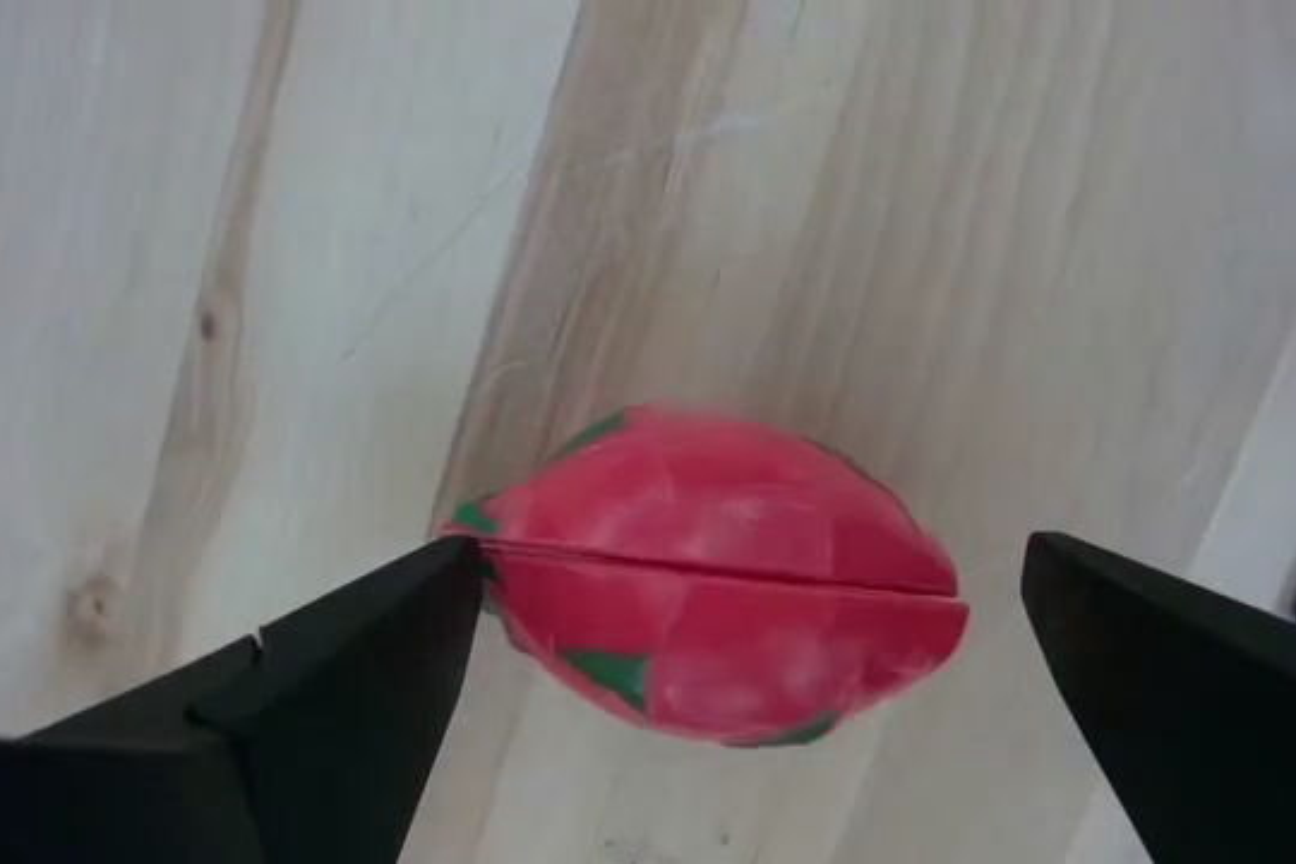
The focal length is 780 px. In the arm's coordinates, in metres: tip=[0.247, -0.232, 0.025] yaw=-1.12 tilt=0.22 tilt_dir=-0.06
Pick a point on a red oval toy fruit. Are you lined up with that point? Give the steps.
Red oval toy fruit: pixel (726, 589)
Where the gripper would land: (759, 575)
Error right in the picture: about -0.008 m
Error up in the picture: about 0.005 m
Picture right, in the arm's axes = (cos(yaw), sin(yaw)) = (cos(-1.12), sin(-1.12)) = (0.436, -0.900)
Picture up, in the arm's axes = (-sin(yaw), cos(yaw)) = (0.900, 0.436)
Move = error right * picture right + error up * picture up = -0.008 * (0.436, -0.900) + 0.005 * (0.900, 0.436) = (0.001, 0.009) m
Target = tip + move = (0.247, -0.232) + (0.001, 0.009) = (0.248, -0.223) m
Distance to move = sqrt(0.001^2 + 0.009^2) = 0.009 m
Lined up (within 0.02 m)? 0.009 < 0.02, so yes
